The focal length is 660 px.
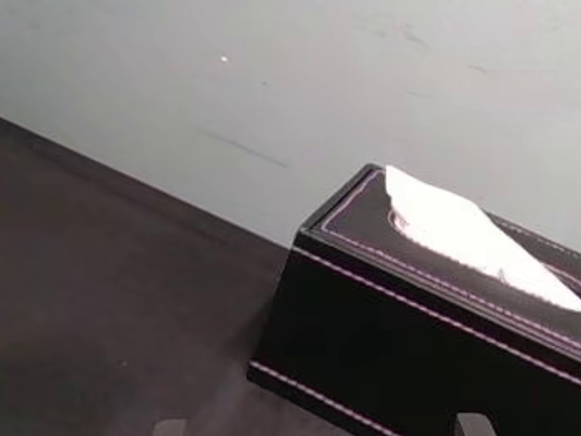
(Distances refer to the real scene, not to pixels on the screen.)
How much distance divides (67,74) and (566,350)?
705 mm

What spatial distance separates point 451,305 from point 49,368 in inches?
7.59

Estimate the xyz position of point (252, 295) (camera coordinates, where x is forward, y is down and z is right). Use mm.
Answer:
(419, 50, -25)

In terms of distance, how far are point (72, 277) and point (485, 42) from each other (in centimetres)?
44.7

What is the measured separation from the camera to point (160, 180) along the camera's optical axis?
81.4cm

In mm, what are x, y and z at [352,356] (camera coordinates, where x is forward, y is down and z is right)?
(319, 68, 30)

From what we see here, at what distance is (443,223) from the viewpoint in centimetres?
33.5

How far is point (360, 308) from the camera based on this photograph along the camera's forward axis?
308 millimetres

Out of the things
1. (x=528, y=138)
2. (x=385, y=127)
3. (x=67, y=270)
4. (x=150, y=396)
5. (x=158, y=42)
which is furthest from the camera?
(x=158, y=42)

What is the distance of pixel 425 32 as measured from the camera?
645 millimetres

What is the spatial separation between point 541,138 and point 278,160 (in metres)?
0.278

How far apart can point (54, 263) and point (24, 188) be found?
91 millimetres

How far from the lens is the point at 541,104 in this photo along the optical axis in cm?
62.7

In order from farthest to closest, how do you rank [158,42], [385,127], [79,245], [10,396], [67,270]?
[158,42], [385,127], [79,245], [67,270], [10,396]

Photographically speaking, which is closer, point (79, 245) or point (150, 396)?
point (150, 396)

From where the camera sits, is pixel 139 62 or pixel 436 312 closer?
pixel 436 312

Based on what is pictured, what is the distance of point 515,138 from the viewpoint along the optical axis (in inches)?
25.45

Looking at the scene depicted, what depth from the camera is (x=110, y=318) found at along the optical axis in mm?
359

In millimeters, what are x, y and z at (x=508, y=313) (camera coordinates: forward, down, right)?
(296, 43, 98)

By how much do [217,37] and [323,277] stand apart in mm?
484

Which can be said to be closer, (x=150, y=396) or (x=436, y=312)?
(x=436, y=312)

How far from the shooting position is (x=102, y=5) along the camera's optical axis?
76.7cm

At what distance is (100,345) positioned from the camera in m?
0.338
